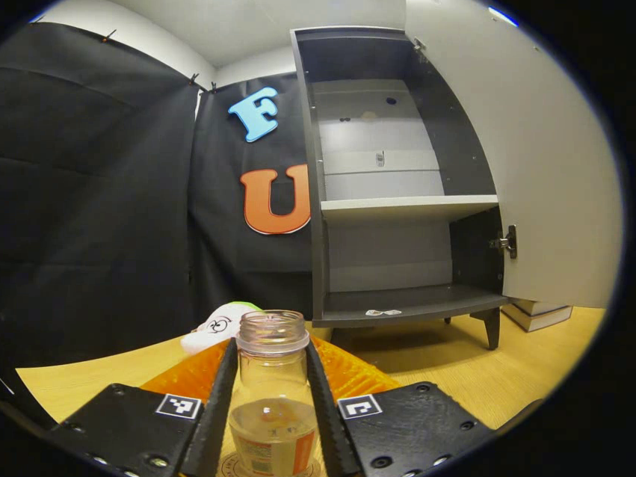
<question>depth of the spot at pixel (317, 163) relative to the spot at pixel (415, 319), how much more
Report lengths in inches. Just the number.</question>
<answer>2.0</answer>
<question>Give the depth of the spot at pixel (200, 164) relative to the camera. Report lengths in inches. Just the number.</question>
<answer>34.6</answer>
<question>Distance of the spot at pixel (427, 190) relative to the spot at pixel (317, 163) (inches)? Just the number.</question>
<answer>14.7</answer>
